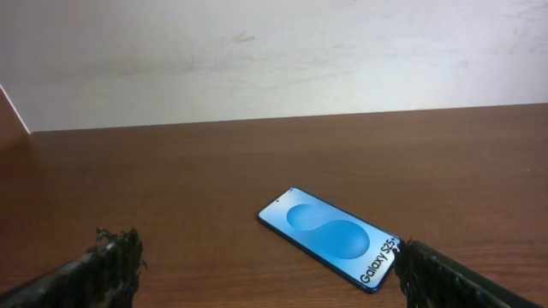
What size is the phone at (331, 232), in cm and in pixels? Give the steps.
True span ≈ 15.7 cm
Endpoints: (277, 198), (390, 270)
Span in pixels = √((390 - 277)² + (270 - 198)²) = 134 px
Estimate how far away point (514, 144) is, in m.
0.475
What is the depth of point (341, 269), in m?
0.275
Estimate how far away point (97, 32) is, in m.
0.528
